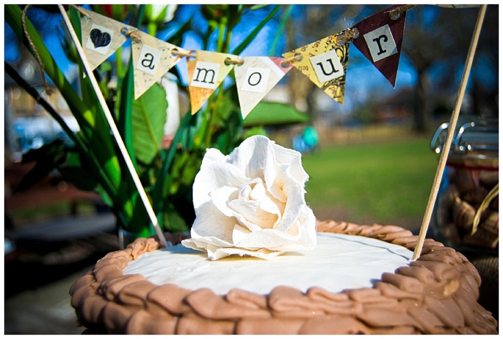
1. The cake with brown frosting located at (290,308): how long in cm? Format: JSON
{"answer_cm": 22.0}
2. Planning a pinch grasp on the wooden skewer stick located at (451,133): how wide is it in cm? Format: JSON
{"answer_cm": 0.3}
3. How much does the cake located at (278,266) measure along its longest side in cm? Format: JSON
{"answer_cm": 22.5}
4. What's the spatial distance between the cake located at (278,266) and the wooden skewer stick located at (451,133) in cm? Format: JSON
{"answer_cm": 13.5}
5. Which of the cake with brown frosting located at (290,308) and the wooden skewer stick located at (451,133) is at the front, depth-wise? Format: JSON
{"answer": "cake with brown frosting"}
